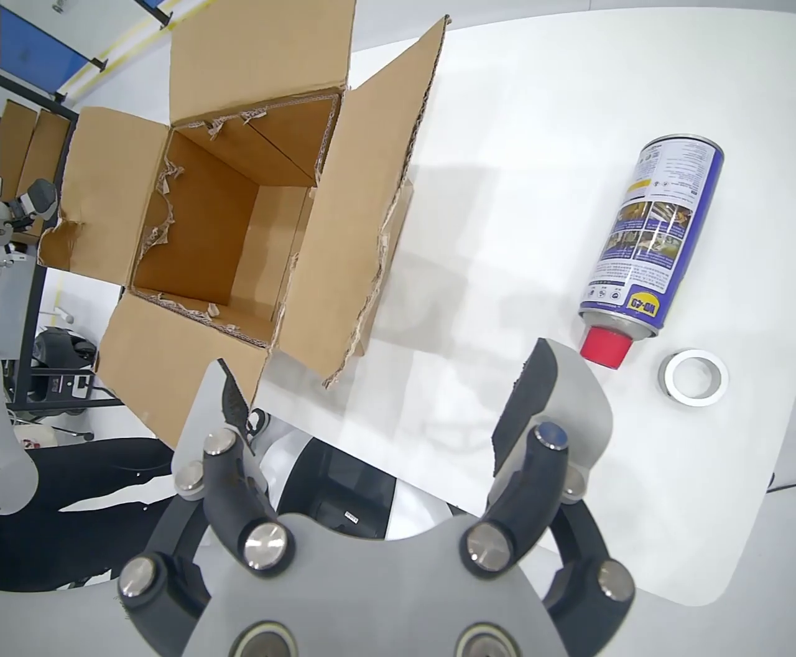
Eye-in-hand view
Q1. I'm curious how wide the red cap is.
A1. 36 millimetres

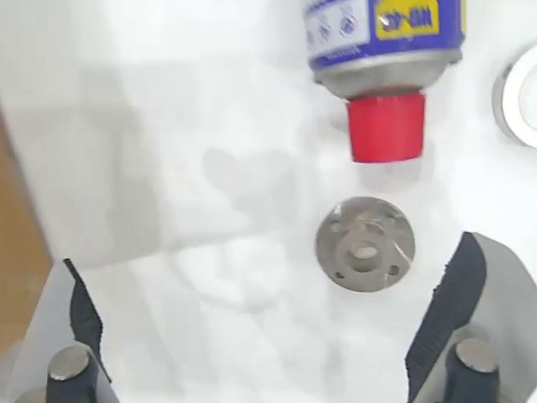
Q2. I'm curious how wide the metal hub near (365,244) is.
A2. 59 millimetres

